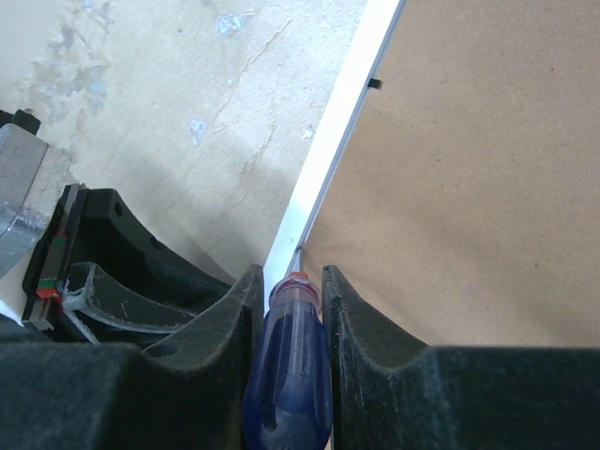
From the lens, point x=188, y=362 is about 64 millimeters away.
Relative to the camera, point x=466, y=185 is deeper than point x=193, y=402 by 143 millimeters.
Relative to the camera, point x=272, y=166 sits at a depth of 253 millimeters.
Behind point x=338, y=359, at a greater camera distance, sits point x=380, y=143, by 124 millimeters.
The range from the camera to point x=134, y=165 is 313 millimeters.
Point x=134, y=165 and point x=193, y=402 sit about 294 millimeters from each other.
